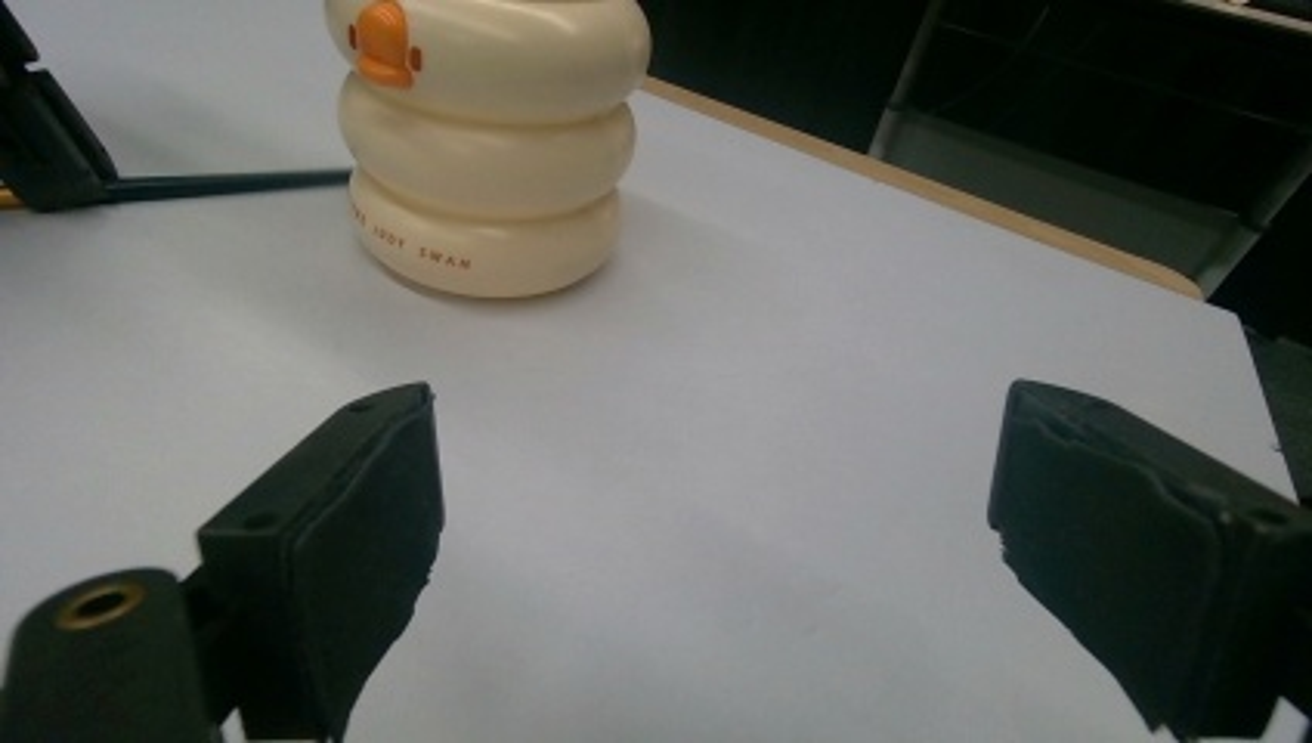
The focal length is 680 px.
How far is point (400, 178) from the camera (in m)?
0.212
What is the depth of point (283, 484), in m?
0.067
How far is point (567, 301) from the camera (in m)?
0.257
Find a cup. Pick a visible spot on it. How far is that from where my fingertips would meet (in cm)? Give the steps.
Where the fingertips would meet: at (708, 410), depth ≈ 11.2 cm
Cup: at (487, 140), depth ≈ 20.4 cm
Ahead = object depth − fingertip depth = 20.4 − 11.2 = 9.2 cm
Right of the fingertips ≈ -6.0 cm
Down from the fingertips ≈ -7.6 cm
Straight-line distance = √(ahead² + right² + down²) = √(9.2² + (-6.0)² + (-7.6)²) = 13.4 cm
